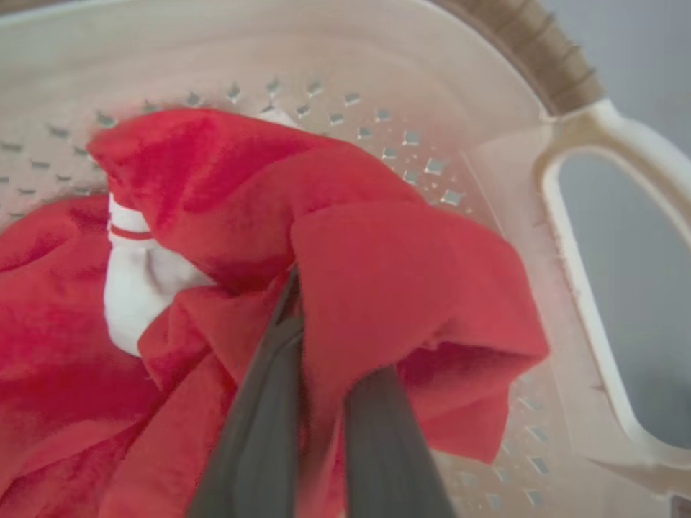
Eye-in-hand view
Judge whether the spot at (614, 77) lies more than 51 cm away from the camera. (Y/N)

N.

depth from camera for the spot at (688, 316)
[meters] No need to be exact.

Roughly 0.34 m.

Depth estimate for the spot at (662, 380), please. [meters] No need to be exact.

Roughly 0.33 m.

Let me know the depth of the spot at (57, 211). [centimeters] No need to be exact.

Roughly 14 cm.

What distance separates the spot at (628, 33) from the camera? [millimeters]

Roughly 304 mm.

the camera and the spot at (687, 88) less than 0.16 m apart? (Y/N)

N.

